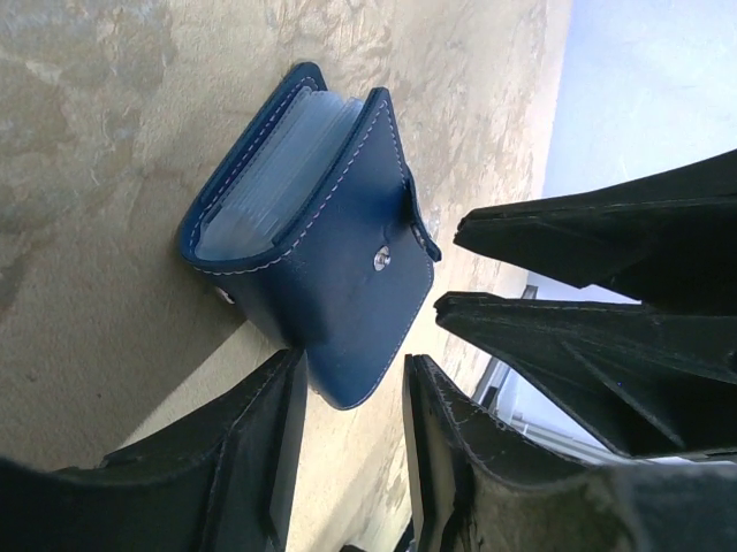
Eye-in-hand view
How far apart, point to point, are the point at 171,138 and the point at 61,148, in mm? 26
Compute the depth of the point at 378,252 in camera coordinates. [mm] 163
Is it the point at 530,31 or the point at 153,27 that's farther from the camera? point at 530,31
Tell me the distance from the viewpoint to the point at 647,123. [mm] 545
